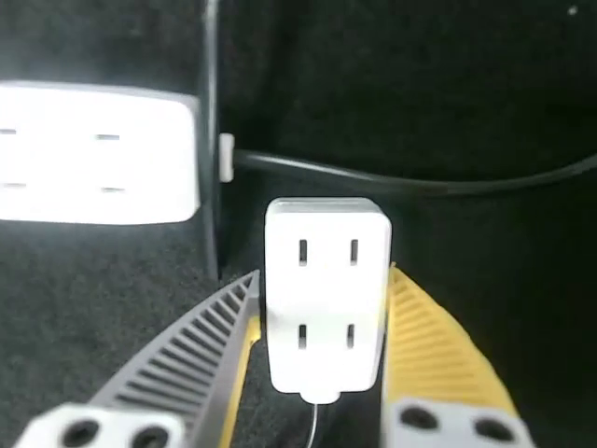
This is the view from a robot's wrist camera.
To retreat from the white outlet block @ x=94, y=154, should a gripper at the image's centre head left or right in the picture? Right.
Suppose the picture is mirrored top-to-bottom. Is the white outlet block @ x=94, y=154 then to the left or right of the white plug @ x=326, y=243? Left.
